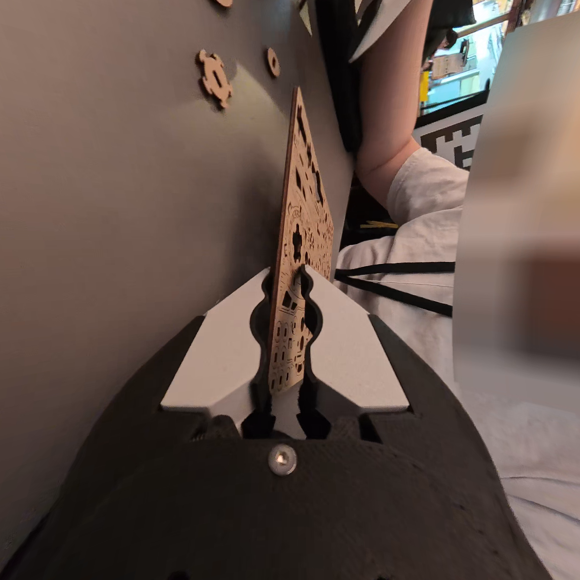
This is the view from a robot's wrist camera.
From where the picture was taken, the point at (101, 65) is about 3.2 in away.
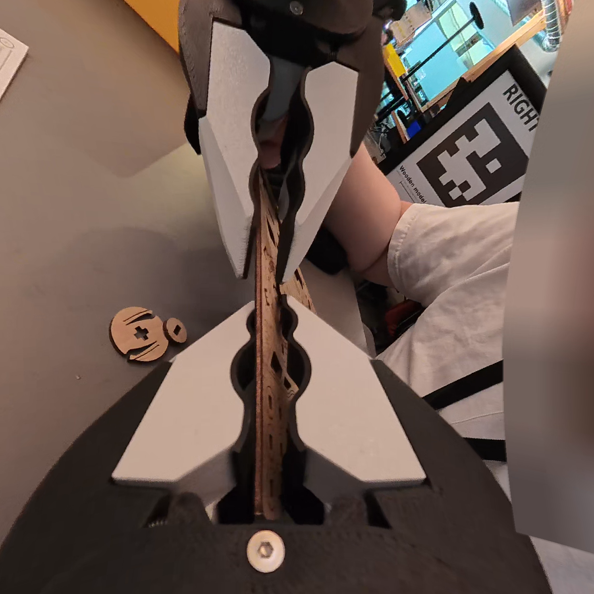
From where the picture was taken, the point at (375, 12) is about 70.7 in away.
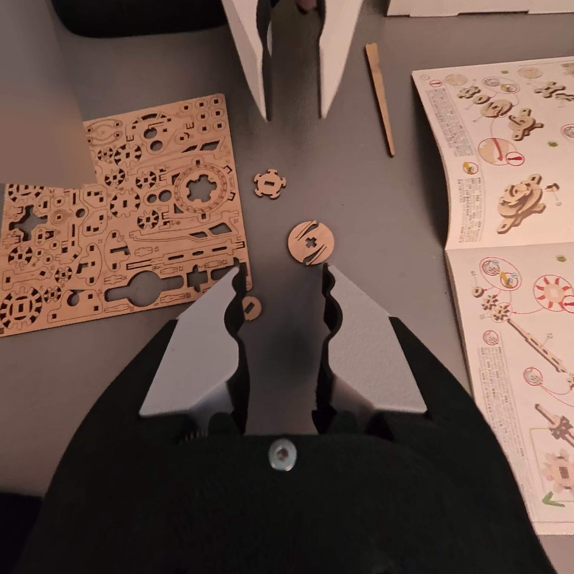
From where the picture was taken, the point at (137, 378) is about 2.8 in away.
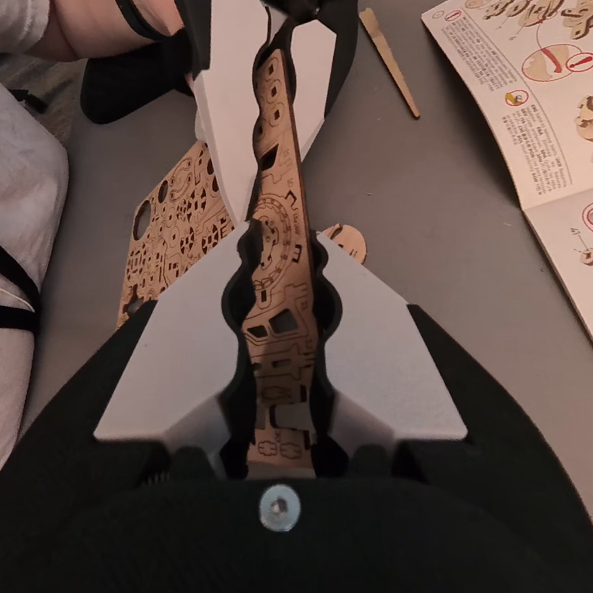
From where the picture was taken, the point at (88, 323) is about 10.3 in away.
